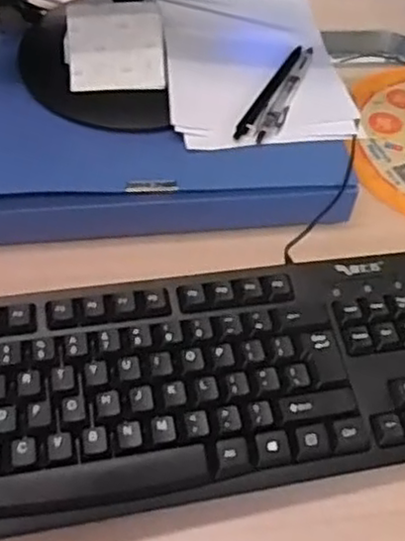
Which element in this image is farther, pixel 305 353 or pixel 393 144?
pixel 393 144

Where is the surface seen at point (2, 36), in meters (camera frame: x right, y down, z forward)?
(-0.180, -0.210, 0.598)

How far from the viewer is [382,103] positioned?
2.095ft

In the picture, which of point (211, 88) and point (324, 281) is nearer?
point (324, 281)

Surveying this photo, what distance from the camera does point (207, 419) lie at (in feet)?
1.315

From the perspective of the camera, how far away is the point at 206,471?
0.389 meters

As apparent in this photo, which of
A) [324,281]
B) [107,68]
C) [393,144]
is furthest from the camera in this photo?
[393,144]

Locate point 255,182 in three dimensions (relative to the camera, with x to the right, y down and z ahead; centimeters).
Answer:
(4.0, -6.6, 51.0)

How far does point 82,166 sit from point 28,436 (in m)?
0.206

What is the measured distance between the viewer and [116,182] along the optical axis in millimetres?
500

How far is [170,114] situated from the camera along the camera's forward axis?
52.5 centimetres

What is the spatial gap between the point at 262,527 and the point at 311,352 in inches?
4.10

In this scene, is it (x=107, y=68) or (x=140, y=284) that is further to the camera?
(x=107, y=68)

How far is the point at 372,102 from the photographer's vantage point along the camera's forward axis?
0.639m

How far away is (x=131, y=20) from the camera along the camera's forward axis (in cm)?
55.3

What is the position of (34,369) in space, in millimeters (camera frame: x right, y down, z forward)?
(-97, 56, 402)

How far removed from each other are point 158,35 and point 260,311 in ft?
0.853

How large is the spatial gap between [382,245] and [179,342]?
19.3 cm

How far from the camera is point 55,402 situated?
1.293ft

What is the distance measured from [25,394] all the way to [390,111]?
0.426 meters

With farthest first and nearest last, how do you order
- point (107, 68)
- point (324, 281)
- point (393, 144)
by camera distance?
point (393, 144) > point (107, 68) > point (324, 281)

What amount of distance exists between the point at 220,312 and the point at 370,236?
15.8 cm

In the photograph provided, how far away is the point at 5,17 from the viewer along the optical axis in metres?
0.604
